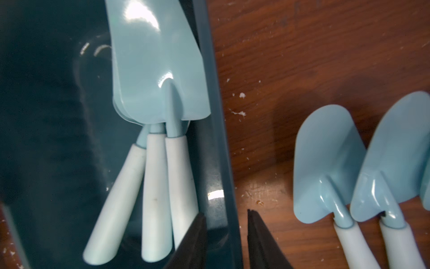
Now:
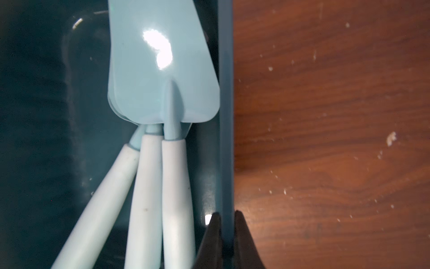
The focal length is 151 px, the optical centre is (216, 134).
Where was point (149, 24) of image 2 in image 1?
moved
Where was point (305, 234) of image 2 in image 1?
[287, 31]
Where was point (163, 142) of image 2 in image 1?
moved
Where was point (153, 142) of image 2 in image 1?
moved
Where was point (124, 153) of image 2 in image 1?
moved
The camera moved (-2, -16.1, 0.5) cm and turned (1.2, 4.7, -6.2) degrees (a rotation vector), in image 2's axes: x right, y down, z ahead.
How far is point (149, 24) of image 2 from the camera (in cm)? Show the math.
Match in image 1: it moved, so can't triangulate
Depth ≈ 10.4 cm
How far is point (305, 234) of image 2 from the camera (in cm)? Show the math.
Match in image 1: (287, 31)
Lens distortion: small, but non-square pixels can throw off triangulation
Depth ≈ 13.6 cm
